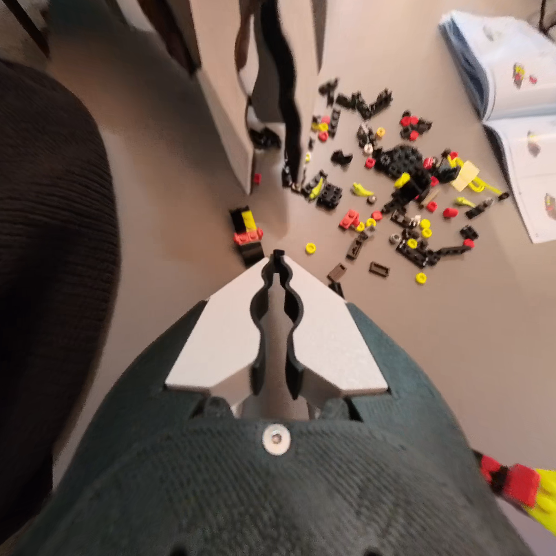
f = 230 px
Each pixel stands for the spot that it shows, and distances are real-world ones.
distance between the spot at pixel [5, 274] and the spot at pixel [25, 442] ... 3.6 inches.
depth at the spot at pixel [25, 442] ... 5.0 inches.
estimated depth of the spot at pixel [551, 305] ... 8.0 inches.
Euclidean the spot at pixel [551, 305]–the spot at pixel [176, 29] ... 13.0 inches.
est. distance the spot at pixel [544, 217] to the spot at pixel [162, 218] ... 13.6 inches.
